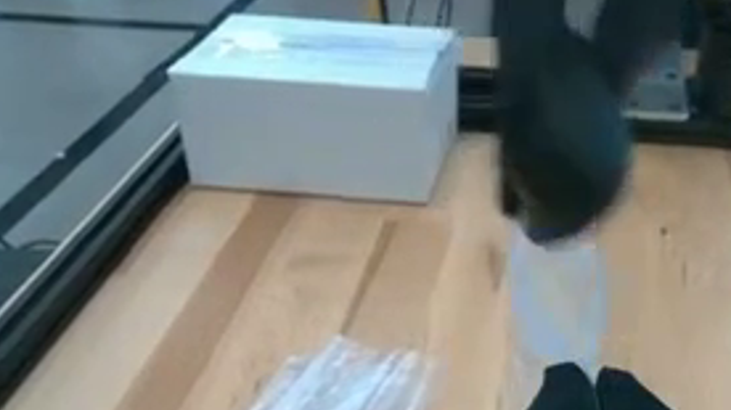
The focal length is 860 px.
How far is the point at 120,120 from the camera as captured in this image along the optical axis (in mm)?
2437

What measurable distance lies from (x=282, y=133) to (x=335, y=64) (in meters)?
0.053

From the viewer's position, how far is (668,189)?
0.545 m

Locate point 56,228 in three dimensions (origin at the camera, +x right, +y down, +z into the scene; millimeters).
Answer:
(-646, 56, 1974)

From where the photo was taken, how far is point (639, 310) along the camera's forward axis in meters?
0.443

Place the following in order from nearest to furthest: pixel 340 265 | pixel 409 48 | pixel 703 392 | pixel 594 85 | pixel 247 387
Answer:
1. pixel 594 85
2. pixel 703 392
3. pixel 247 387
4. pixel 340 265
5. pixel 409 48

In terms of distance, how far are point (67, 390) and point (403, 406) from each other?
160 millimetres

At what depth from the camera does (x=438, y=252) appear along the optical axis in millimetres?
503

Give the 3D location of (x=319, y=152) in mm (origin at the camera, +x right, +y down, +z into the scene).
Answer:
(-26, -32, 548)

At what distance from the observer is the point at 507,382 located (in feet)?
1.330

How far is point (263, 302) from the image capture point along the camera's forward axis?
1.563 ft

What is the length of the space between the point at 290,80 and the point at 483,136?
161 millimetres

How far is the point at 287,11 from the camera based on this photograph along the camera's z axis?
3.105 meters

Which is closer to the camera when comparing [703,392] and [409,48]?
[703,392]

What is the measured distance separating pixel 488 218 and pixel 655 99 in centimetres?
17.8

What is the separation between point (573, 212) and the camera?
0.535 ft

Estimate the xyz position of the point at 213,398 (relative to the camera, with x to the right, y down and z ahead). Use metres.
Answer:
(-0.070, 0.091, 0.416)

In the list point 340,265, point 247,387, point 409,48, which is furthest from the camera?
point 409,48

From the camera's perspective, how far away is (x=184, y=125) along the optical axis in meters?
0.563

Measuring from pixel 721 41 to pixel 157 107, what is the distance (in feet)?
6.849

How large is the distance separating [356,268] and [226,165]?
4.91 inches

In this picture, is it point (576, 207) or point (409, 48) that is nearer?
point (576, 207)

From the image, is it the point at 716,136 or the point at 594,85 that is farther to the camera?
the point at 716,136
